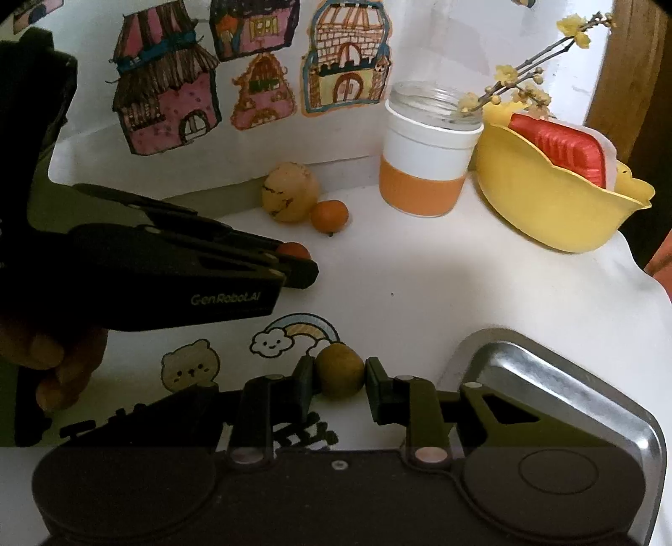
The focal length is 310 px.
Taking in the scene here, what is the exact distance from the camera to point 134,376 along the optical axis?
162 mm

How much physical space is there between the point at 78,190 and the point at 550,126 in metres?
0.365

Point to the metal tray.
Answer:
(588,386)

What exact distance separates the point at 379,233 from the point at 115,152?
225 millimetres

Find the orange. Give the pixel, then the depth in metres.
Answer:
(329, 216), 0.240 metres

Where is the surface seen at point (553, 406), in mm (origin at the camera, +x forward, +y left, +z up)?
(161, -141, -76)

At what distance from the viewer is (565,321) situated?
0.210m

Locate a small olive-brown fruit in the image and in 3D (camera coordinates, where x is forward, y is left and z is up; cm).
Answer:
[340, 375], at (13.2, -0.1, -3.7)

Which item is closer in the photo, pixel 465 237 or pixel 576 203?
pixel 576 203

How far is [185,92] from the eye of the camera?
166 millimetres

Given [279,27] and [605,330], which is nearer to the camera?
[279,27]

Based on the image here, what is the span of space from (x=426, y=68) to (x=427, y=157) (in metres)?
0.103

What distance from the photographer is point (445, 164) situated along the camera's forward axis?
0.745 ft

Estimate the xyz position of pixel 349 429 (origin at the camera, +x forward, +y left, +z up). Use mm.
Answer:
(156, -5, -74)

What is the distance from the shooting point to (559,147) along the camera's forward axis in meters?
0.208

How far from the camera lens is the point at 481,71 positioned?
0.831 feet

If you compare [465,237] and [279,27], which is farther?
[465,237]

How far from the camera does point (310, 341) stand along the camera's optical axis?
0.191m

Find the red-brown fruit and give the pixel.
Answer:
[292,249]

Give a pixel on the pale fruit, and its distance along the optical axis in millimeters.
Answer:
(290,192), 230 millimeters

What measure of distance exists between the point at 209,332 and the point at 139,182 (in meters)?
0.131

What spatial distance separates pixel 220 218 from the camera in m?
0.259
